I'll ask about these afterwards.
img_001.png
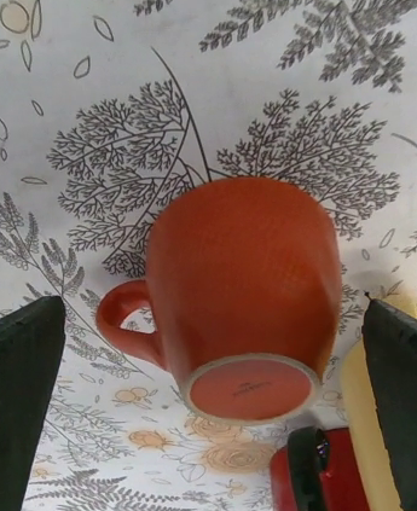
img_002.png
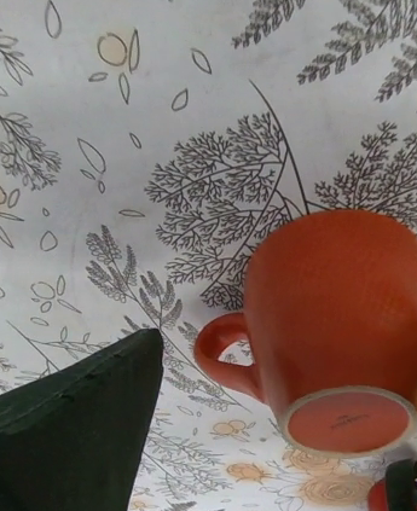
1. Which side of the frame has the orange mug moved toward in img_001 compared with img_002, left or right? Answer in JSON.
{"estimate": "left"}
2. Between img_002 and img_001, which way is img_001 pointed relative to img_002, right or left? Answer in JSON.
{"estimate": "right"}
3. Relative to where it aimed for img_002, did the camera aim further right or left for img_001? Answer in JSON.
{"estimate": "right"}
